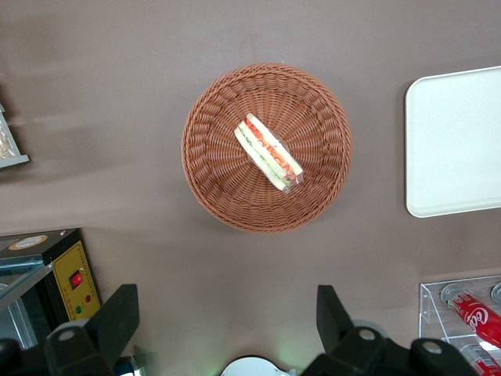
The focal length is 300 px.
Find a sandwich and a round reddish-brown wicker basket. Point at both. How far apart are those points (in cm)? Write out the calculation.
Sandwich: at (268, 153), depth ~ 48.5 cm
Round reddish-brown wicker basket: at (211, 179), depth ~ 57.4 cm
Difference in the image plane ~ 11.0 cm
Depth difference = 57.4 - 48.5 = 8.9 cm
Distance = sqrt(difference in the image plane**2 + depth difference**2) = sqrt(11.0**2 + 8.9**2) = 14.1 cm
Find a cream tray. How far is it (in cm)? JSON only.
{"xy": [462, 142], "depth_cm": 56.8}
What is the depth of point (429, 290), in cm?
65.1
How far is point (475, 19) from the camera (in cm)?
51.3
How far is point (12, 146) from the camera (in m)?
0.558
